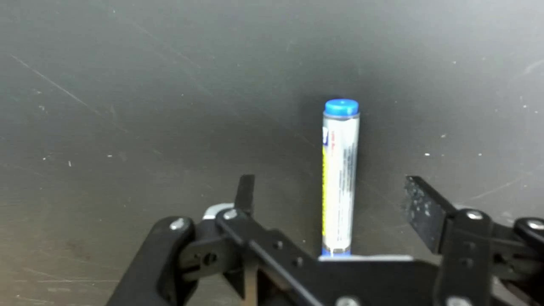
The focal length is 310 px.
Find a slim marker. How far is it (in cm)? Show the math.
Location: (340, 178)
Edges: (322, 176), (355, 178)
Apparent span = sqrt((355 - 322)^2 + (178 - 176)^2) = 33 px
Actual span ≈ 1.8 cm
Depth = focal length * actual span / apparent span = 310 * 1.8 / 33 = 16.9 cm
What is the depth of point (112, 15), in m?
0.17
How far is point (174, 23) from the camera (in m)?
0.17
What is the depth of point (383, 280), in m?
0.09
